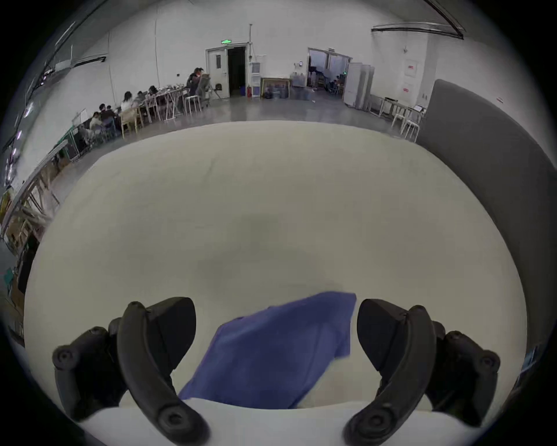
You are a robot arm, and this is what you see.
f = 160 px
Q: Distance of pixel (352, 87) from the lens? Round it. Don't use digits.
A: four hundred twenty-three centimetres
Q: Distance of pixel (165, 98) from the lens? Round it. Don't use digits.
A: two hundred seventy-three centimetres
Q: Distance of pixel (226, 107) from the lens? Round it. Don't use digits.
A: three hundred forty centimetres
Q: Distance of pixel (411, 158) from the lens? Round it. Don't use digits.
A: forty-nine centimetres
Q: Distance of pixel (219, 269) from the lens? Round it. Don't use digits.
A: nineteen centimetres
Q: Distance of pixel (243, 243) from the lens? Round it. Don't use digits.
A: twenty-two centimetres
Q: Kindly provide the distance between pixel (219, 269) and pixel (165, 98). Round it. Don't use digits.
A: five hundred two centimetres
